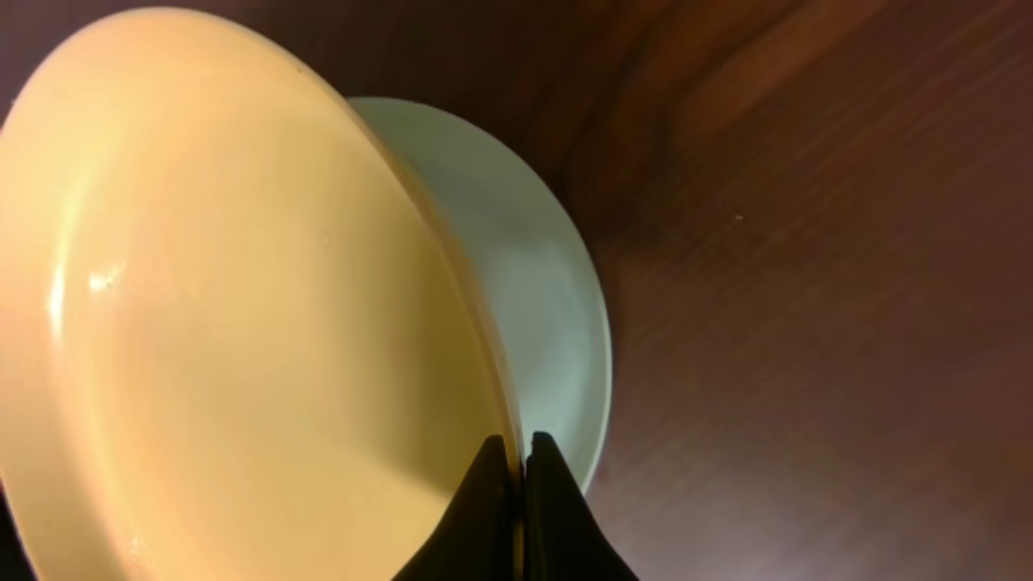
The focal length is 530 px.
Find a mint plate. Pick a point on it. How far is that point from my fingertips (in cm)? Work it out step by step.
Where the fingertips would meet: at (510, 480), depth ~ 9.5 cm
Mint plate: at (541, 291), depth ~ 17.8 cm
Ahead = object depth - fingertip depth = 17.8 - 9.5 = 8.3 cm
Right of the fingertips ~ 1.0 cm
Down from the fingertips ~ -3.4 cm
Straight-line distance = sqrt(ahead**2 + right**2 + down**2) = sqrt(8.3**2 + 1.0**2 + (-3.4)**2) = 9.0 cm
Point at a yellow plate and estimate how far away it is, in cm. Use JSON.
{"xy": [226, 307], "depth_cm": 11.9}
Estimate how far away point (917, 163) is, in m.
0.159
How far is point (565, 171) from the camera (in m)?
0.188
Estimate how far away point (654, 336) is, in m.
0.179
